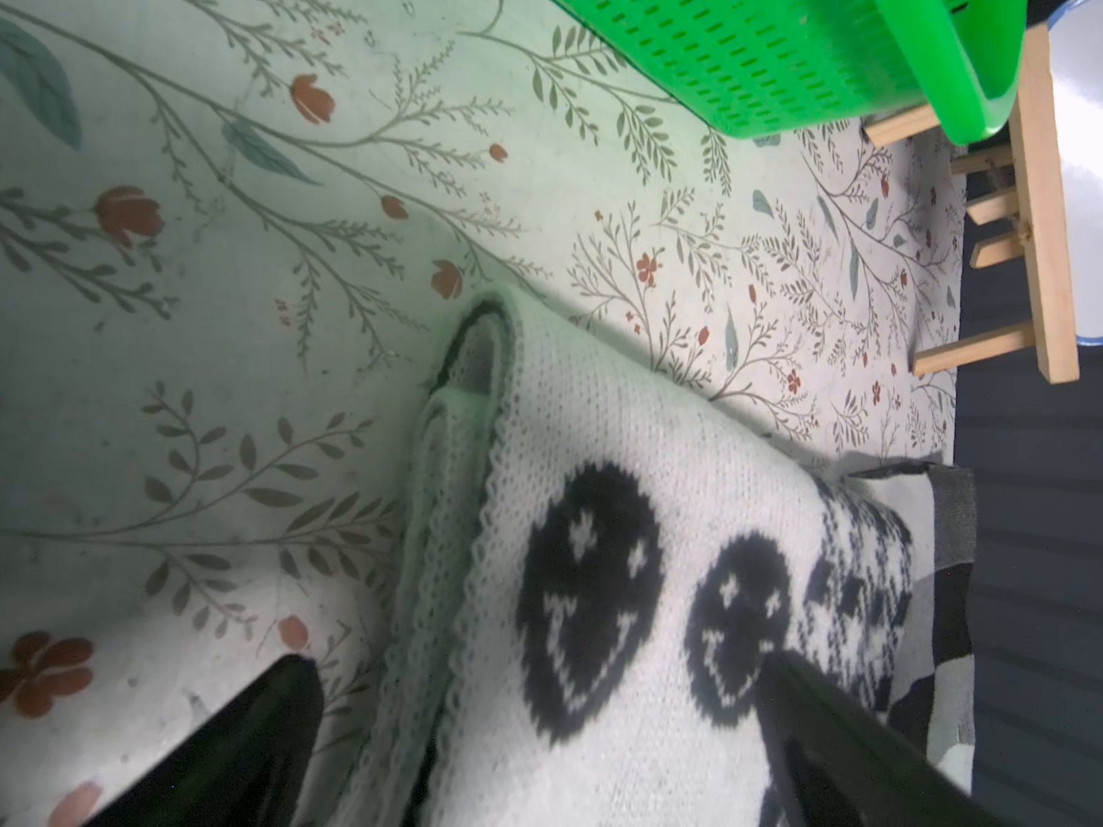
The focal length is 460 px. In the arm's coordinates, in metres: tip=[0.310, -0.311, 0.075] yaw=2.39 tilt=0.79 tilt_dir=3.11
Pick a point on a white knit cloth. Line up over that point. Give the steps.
White knit cloth: pixel (628, 549)
Going straight down, the gripper lands at: (509, 656)
Gap right in the image ≈ 0.037 m
Gap up in the image ≈ 0.016 m
Image right, in the arm's axes = (cos(yaw), sin(yaw)) = (cos(2.39), sin(2.39)) = (-0.731, 0.683)
Image up, in the arm's axes = (-sin(yaw), cos(yaw)) = (-0.683, -0.731)
Move = gap right × image right + gap up × image up = 0.037 × (-0.731, 0.683) + 0.016 × (-0.683, -0.731) = (-0.038, 0.014) m
New position = tip + move = (0.310, -0.311) + (-0.038, 0.014) = (0.272, -0.297) m
Distance to move = √((-0.038)² + 0.014²) = 0.040 m
Lined up before the move (within 0.02 m)? 0.040 ≥ 0.02, so no
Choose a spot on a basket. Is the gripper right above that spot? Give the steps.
Basket: pixel (771, 67)
Going straight down, the gripper lands at: (509, 656)
Gap right in the image ≈ 0.112 m
Gap up in the image ≈ 0.169 m
Image right, in the arm's axes = (cos(yaw), sin(yaw)) = (cos(2.39), sin(2.39)) = (-0.731, 0.683)
Image up, in the arm's axes = (-sin(yaw), cos(yaw)) = (-0.683, -0.731)
Move = gap right × image right + gap up × image up = 0.112 × (-0.731, 0.683) + 0.169 × (-0.683, -0.731) = (-0.197, -0.047) m
New position = tip + move = (0.310, -0.311) + (-0.197, -0.047) = (0.113, -0.358) m
Distance to move = √((-0.197)² + (-0.047)²) = 0.203 m
Lined up (within 0.02 m)? 0.203 ≥ 0.02, so no
